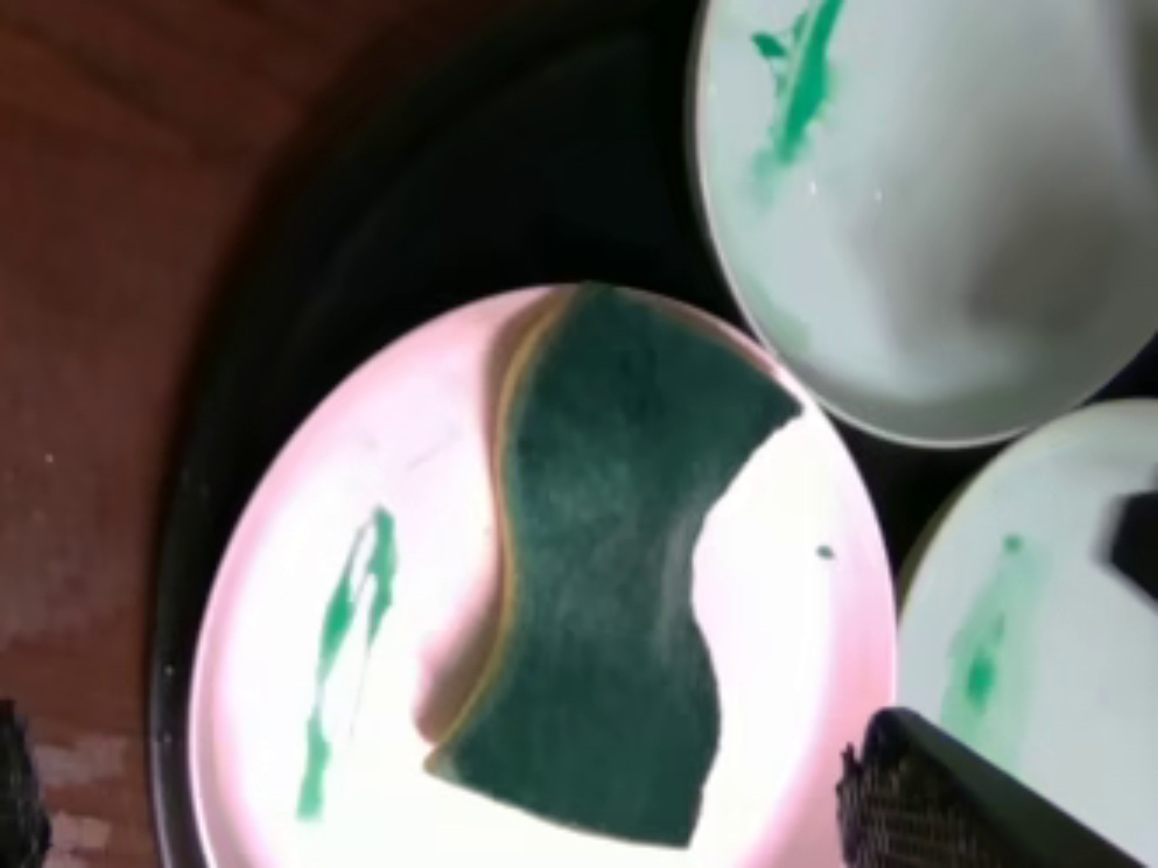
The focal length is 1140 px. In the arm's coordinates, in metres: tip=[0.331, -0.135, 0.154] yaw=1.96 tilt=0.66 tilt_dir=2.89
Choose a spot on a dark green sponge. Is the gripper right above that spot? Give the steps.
Dark green sponge: at (641, 411)
Going straight down, the gripper lands at: (116, 563)
Error right in the picture: about 0.105 m
Error up in the picture: about 0.034 m
Picture right, in the arm's axes = (cos(yaw), sin(yaw)) = (cos(1.96), sin(1.96)) = (-0.379, 0.925)
Picture up, in the arm's axes = (-sin(yaw), cos(yaw)) = (-0.925, -0.379)
Move = error right * picture right + error up * picture up = 0.105 * (-0.379, 0.925) + 0.034 * (-0.925, -0.379) = (-0.071, 0.084) m
Goal = tip + move = (0.331, -0.135) + (-0.071, 0.084) = (0.260, -0.051) m
Length of the move = sqrt((-0.071)^2 + 0.084^2) = 0.110 m
Lined up (within 0.02 m)? 0.110 >= 0.02, so no
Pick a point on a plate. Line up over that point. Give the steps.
Plate: at (977, 36)
Going straight down, the gripper lands at: (116, 563)
Error right in the picture: about 0.220 m
Error up in the picture: about 0.139 m
Picture right, in the arm's axes = (cos(yaw), sin(yaw)) = (cos(1.96), sin(1.96)) = (-0.379, 0.925)
Picture up, in the arm's axes = (-sin(yaw), cos(yaw)) = (-0.925, -0.379)
Move = error right * picture right + error up * picture up = 0.220 * (-0.379, 0.925) + 0.139 * (-0.925, -0.379) = (-0.212, 0.151) m
Goal = tip + move = (0.331, -0.135) + (-0.212, 0.151) = (0.119, 0.016) m
Length of the move = sqrt((-0.212)^2 + 0.151^2) = 0.260 m
Lined up before moving (within 0.02 m)? 0.260 >= 0.02, so no
